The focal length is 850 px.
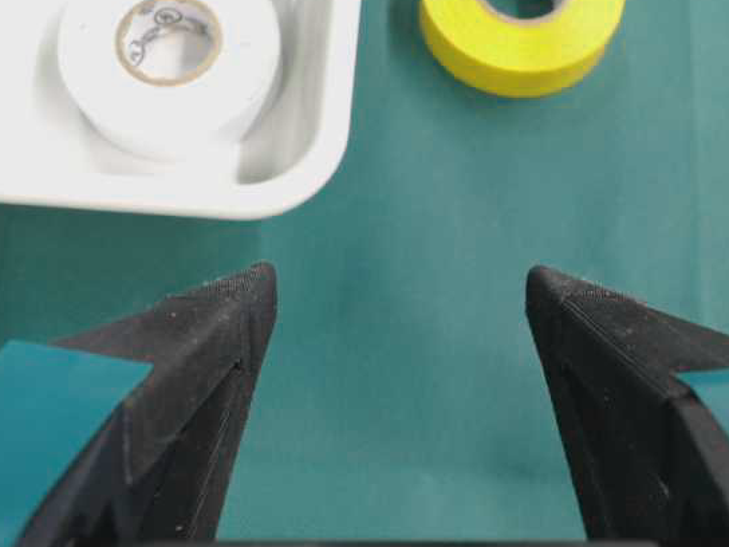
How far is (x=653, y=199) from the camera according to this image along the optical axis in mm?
273

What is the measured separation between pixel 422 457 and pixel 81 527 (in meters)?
0.181

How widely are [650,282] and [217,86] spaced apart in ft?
0.489

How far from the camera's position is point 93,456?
2.97 inches

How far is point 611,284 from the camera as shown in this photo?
26.4 cm

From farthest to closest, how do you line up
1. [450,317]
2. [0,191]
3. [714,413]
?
[450,317], [0,191], [714,413]

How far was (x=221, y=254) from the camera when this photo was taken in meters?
0.266

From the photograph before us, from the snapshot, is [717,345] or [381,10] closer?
[717,345]

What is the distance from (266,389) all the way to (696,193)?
150mm

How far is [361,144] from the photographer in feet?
0.914

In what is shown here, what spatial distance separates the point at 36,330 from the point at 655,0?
9.26 inches

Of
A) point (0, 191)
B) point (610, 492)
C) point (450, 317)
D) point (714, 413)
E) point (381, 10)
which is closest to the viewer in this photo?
point (714, 413)

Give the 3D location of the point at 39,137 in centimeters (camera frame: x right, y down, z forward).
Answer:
(-10.7, -4.5, 28.1)

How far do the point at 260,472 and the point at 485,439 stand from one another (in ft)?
0.215

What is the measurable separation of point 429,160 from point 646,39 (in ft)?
0.295

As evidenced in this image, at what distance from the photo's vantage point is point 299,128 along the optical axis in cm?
26.7

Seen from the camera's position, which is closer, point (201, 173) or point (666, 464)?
point (666, 464)

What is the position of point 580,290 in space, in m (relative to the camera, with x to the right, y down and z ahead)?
(0.033, 0.003, 0.128)

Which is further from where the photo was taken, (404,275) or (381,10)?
(381,10)

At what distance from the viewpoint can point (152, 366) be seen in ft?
0.301

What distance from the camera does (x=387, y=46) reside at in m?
0.291

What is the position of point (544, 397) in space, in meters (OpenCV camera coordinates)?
(0.053, 0.037, 0.252)

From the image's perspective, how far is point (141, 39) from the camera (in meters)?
0.286
